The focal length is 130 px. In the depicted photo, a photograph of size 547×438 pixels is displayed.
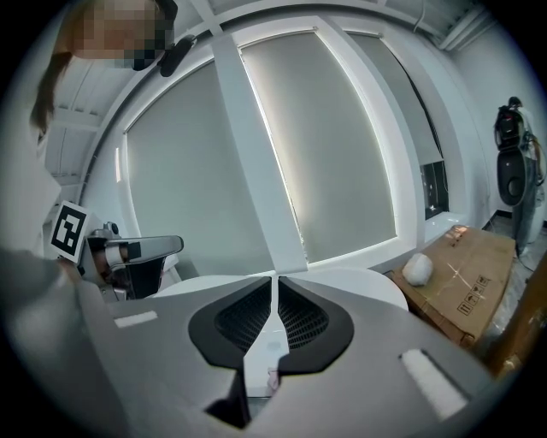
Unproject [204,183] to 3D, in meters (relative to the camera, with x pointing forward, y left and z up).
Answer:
(0.922, 0.536, 0.247)

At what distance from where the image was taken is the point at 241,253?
98.4 cm

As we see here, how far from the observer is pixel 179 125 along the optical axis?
86.0 cm

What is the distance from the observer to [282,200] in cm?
71.5

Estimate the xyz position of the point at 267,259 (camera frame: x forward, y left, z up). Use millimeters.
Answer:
(969, 51, -344)

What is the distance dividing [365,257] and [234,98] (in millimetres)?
1385

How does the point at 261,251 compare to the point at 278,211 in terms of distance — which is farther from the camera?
the point at 261,251

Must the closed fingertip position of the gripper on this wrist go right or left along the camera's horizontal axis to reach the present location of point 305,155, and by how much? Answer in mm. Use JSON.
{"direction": "right", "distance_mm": 219}

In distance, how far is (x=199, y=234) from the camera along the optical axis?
100.5 centimetres

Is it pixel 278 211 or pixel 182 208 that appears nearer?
pixel 278 211

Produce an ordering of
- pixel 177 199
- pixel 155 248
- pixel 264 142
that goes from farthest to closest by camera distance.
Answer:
pixel 177 199 → pixel 264 142 → pixel 155 248

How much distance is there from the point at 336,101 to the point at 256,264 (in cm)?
137.7

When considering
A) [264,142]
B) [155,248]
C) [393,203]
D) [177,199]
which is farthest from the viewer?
[177,199]

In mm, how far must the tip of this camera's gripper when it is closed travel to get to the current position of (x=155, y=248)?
138

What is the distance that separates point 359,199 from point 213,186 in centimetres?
106.8

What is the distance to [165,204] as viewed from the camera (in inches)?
39.61

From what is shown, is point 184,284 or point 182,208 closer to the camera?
point 184,284

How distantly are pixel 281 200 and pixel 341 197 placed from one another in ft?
1.416

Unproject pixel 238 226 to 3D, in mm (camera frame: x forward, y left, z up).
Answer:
(948, 267, -83)

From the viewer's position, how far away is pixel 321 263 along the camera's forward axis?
0.895 m

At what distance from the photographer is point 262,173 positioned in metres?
0.705

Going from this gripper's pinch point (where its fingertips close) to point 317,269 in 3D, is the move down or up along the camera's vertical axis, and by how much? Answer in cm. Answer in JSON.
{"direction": "down", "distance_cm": 32.6}

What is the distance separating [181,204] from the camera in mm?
979

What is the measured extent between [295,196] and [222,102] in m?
0.946

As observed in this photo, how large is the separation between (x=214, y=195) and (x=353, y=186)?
3.315ft

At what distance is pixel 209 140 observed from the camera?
0.858m

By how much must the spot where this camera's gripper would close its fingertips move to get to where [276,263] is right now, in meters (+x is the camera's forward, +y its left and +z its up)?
(0.688, -0.025, -0.258)
